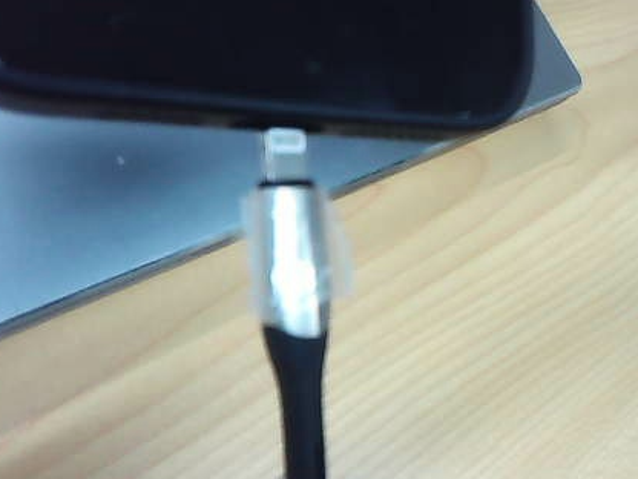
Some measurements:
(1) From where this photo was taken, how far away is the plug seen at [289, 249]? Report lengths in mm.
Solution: 74mm
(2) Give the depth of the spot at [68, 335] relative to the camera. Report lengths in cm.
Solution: 16.5cm
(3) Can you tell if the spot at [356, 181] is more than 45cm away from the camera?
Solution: no
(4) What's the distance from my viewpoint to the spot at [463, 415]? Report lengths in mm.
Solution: 203mm
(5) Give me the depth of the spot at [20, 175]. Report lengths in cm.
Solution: 15.4cm
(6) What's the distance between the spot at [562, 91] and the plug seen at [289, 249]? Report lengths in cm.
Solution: 20.7cm
